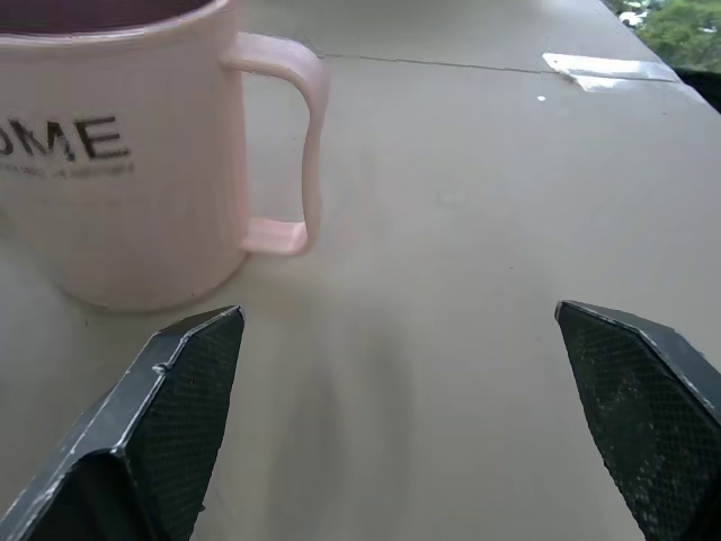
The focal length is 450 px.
### camera to point 658,485 distance pls
approx. 67 mm

### Tell me how far it is between point 106,316 and point 673,460.
approx. 162 mm

### Looking at this photo, is point 106,316 or point 178,425 farther from where the picture was taken?
point 106,316

### What's the z-distance of point 673,460 from the camera?
approx. 64 mm

### Which object, point 294,431 or point 157,82, has more distance to the camera?
point 294,431

